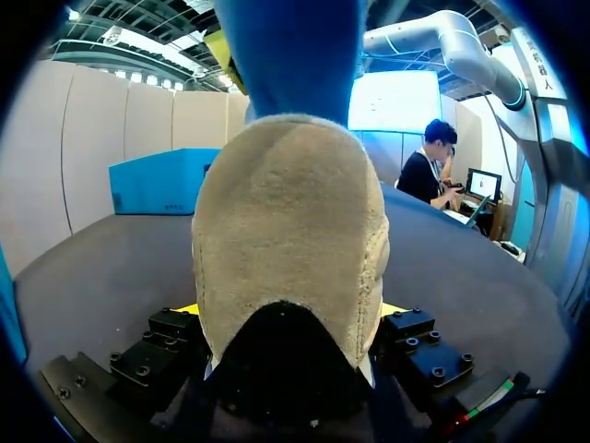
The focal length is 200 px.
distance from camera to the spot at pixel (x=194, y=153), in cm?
It's 36.0 cm away.
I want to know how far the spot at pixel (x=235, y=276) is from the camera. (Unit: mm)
Roughly 60 mm.
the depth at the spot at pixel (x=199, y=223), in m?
0.063 m.
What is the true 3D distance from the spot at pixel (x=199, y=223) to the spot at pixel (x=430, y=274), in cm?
Somewhere around 22.9 cm.
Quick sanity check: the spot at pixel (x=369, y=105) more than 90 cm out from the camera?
yes
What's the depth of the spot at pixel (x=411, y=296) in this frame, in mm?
Roughly 148 mm.
